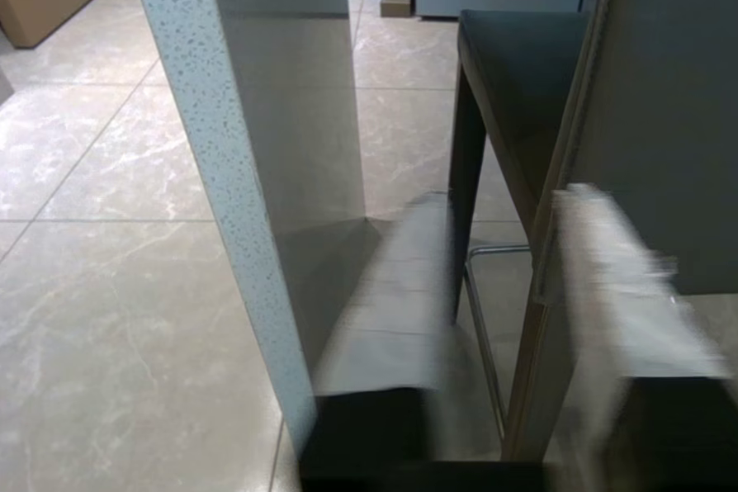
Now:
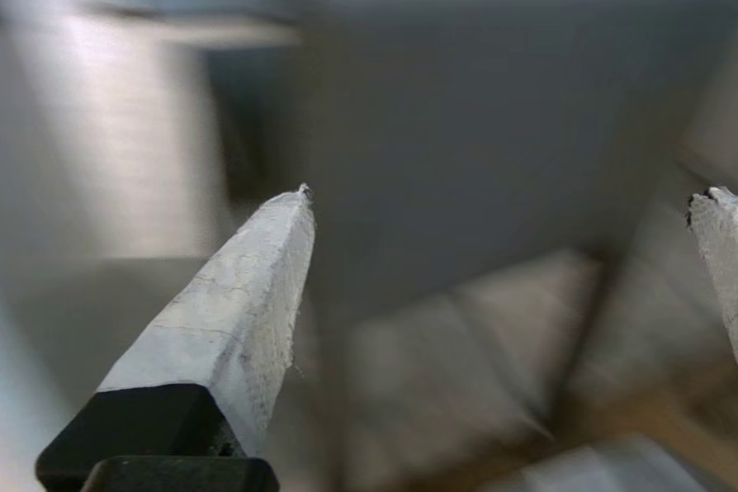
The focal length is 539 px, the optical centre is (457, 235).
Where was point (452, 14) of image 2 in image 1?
out of view
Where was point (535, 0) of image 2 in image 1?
out of view
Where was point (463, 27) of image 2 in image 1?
out of view
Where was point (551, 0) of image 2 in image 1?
out of view
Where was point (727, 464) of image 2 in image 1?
out of view
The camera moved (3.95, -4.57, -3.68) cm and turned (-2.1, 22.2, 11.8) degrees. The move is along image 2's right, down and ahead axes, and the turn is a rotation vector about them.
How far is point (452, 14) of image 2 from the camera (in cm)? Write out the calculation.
In image 1: out of view, so can't triangulate
Depth ≈ 26.9 cm
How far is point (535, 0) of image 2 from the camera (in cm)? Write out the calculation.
In image 1: out of view, so can't triangulate
Depth ≈ 29.0 cm
